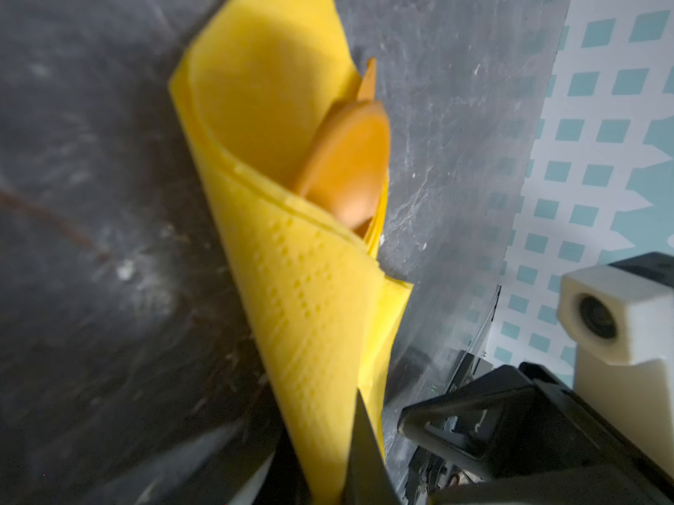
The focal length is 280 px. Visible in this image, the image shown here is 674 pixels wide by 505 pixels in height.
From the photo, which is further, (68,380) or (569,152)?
(569,152)

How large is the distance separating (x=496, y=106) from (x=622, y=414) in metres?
0.184

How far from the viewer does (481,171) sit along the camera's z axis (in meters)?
0.220

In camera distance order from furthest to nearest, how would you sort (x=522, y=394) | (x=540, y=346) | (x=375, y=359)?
(x=540, y=346), (x=522, y=394), (x=375, y=359)

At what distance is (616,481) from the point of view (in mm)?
121

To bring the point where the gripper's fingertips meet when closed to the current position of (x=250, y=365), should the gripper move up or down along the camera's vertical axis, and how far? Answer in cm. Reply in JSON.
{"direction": "up", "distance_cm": 2.1}

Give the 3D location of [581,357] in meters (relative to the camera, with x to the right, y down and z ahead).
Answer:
(0.131, 0.053, 0.159)

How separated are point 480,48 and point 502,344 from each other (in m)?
0.607

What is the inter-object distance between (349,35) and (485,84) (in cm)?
14.1

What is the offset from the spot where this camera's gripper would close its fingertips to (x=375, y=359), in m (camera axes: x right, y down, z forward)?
(0.020, -0.008, 0.021)

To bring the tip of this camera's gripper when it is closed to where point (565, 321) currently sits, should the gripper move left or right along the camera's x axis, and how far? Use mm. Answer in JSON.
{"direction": "right", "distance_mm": 116}

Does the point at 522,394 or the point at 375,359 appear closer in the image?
the point at 375,359

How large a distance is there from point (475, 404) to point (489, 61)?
0.187 metres

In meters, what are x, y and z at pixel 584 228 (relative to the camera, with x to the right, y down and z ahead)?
(0.405, -0.037, 0.480)

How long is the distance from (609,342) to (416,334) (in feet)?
0.298

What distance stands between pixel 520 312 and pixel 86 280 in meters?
0.676

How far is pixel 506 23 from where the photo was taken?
0.179 m

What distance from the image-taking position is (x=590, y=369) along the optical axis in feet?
0.508

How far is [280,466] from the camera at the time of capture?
6.5 centimetres

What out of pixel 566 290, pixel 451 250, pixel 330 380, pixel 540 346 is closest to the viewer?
pixel 330 380

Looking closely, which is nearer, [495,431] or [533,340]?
[495,431]

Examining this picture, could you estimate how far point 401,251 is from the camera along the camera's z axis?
0.135 meters

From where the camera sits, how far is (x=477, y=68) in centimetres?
15.6

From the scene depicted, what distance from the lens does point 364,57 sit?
0.078 metres

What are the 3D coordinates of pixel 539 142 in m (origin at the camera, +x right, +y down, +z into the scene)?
(0.339, -0.174, 0.484)

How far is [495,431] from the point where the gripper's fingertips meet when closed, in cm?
13.6

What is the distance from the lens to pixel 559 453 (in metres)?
0.153
